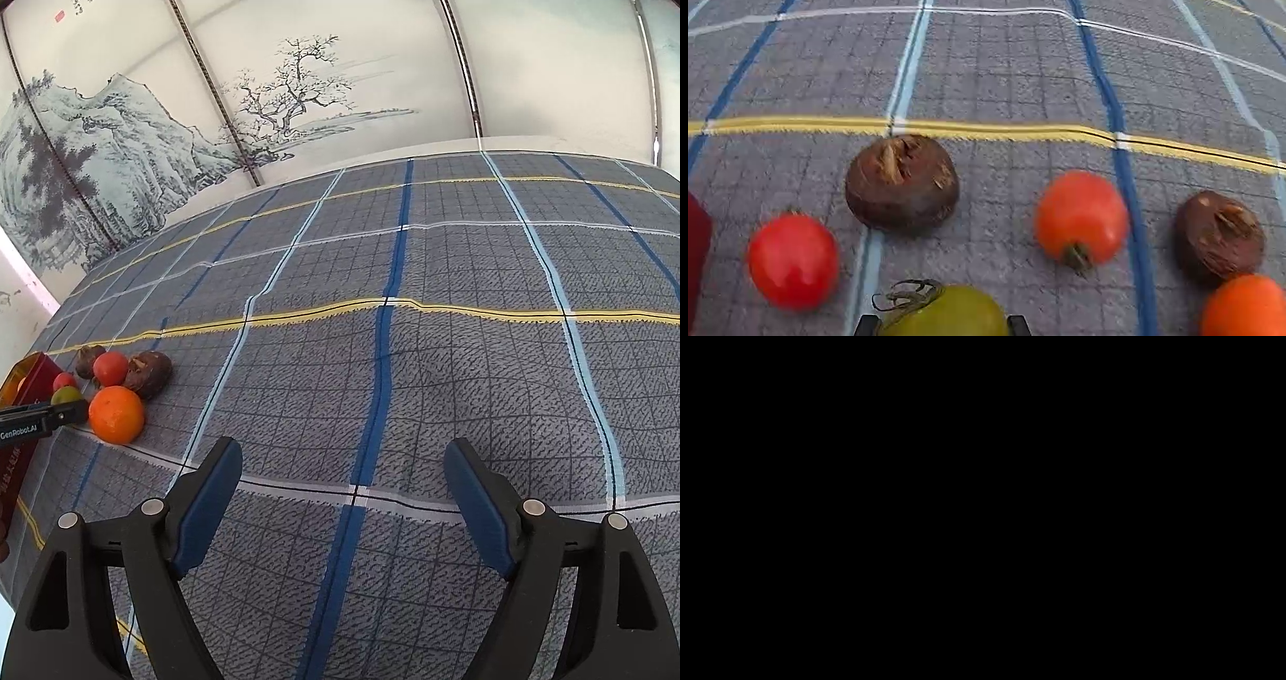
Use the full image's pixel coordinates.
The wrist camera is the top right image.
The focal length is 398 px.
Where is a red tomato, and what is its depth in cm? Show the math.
Position in the image: (793, 261)
Opposite edges: (767, 221), (822, 304)
Size in the image = sqrt((822 - 767)^2 + (304 - 221)^2) = 100 px
Physical size: about 3.2 cm
Depth = focal length * physical size / size in the image = 398 * 3.2 / 100 = 12.7 cm
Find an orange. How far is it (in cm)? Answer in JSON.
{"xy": [1249, 330], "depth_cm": 9.4}
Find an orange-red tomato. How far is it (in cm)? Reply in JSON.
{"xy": [1082, 217], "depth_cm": 12.1}
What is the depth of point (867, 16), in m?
0.226
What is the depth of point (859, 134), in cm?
17.3
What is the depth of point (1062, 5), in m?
0.231
